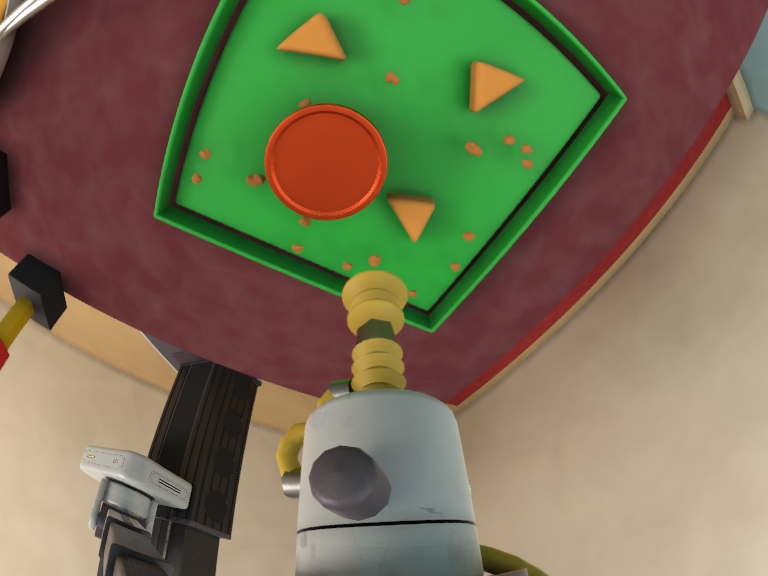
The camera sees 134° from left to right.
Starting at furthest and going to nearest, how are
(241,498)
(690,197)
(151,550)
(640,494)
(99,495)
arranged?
(241,498) > (690,197) > (640,494) > (99,495) > (151,550)

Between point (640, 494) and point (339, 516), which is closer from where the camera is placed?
point (339, 516)

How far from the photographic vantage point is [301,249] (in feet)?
1.050

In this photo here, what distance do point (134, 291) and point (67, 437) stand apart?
6.138 ft

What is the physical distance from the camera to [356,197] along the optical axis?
0.251 meters

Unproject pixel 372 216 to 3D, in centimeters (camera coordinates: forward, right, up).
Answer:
(32.7, -1.2, 7.2)

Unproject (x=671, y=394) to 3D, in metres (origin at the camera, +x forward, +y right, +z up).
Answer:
(0.878, 1.105, -0.409)

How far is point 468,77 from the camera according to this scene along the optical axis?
9.53 inches

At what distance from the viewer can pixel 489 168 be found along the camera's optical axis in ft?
0.977

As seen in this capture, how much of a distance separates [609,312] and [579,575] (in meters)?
1.199

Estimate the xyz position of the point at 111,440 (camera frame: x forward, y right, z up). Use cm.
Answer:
(132.4, -160.9, -90.0)

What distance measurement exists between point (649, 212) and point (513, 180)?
1355 mm

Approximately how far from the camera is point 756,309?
2.076ft

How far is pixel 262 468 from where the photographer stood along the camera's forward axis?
1796 millimetres

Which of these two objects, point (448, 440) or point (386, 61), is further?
point (386, 61)

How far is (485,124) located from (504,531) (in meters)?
1.761

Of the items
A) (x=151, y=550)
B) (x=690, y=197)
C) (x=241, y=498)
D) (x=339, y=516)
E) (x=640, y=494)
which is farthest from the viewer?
(x=241, y=498)

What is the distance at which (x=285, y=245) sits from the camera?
13.45 inches

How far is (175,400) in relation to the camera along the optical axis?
104.3cm

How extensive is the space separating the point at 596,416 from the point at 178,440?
1653 mm

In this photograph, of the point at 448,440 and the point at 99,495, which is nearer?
the point at 448,440

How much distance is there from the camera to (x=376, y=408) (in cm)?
6.6

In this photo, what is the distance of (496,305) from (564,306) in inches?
48.97
